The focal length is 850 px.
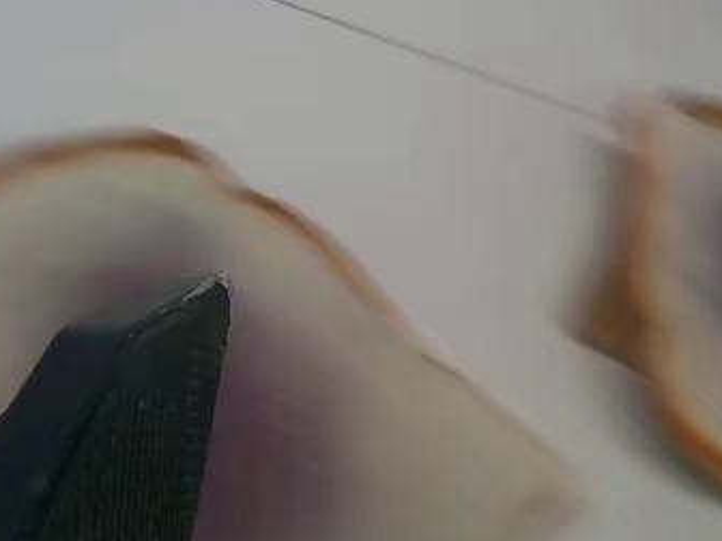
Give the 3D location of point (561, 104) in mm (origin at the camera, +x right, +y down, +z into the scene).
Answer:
(73, -61, 302)

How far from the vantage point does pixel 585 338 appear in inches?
9.37

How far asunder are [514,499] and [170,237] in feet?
0.327

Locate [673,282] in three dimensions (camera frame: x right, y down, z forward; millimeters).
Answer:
(84, 3, 221)

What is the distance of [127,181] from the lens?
0.663 ft

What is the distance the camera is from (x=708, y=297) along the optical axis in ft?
0.728

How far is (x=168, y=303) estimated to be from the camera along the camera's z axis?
3.58 inches

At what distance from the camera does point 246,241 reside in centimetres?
20.3

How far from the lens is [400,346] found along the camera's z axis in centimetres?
19.9

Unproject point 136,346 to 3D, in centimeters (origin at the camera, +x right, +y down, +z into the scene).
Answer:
(-2.0, 0.7, 8.0)

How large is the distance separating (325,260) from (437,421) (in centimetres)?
4.6

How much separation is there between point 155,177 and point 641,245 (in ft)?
0.429

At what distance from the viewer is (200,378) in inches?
3.85

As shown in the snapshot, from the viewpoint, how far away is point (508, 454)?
0.206 m

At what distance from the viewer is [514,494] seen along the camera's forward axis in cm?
20.0

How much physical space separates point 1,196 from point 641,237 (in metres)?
0.163
